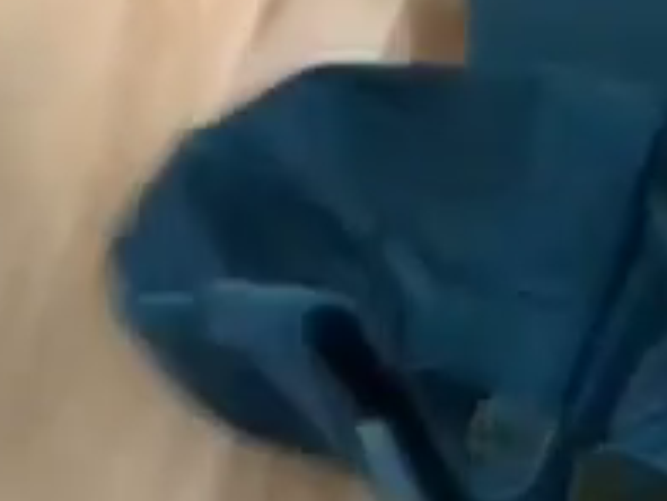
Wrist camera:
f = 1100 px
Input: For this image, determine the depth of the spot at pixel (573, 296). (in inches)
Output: About 14.1 in.
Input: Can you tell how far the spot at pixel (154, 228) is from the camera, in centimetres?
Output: About 32.2 cm.
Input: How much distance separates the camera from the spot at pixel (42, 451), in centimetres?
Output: About 34.3 cm.
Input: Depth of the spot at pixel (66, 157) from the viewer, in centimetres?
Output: About 35.8 cm.
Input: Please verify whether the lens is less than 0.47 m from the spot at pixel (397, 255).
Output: Yes.
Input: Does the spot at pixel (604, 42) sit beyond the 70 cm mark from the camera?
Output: No.
